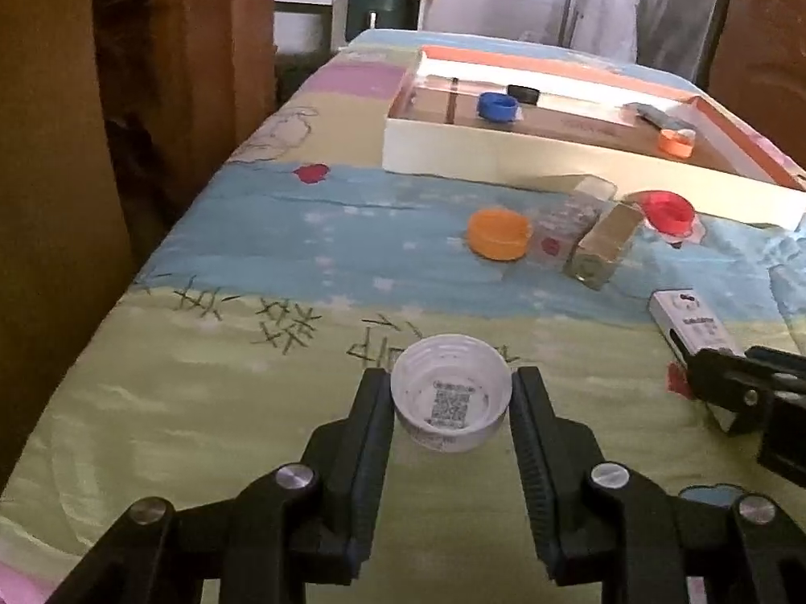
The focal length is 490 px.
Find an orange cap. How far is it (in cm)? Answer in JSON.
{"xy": [497, 231], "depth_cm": 23.1}
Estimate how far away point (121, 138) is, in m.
0.190
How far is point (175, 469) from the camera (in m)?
0.119
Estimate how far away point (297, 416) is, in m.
0.144
